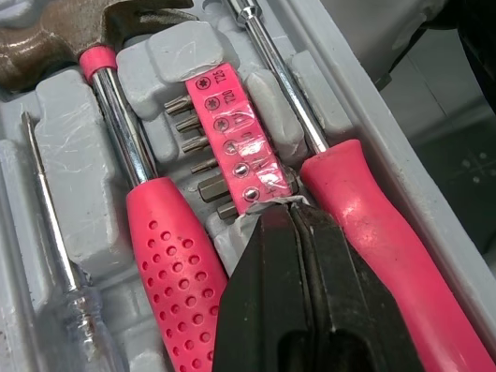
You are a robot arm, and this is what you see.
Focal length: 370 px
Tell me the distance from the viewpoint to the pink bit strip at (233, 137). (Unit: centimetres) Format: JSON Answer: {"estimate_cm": 10.7}
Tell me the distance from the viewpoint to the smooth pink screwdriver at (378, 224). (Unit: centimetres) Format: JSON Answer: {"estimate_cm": 9.4}
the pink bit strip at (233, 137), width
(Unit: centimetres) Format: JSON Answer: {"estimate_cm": 1.6}
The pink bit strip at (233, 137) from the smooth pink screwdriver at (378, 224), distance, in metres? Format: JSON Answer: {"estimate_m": 0.047}
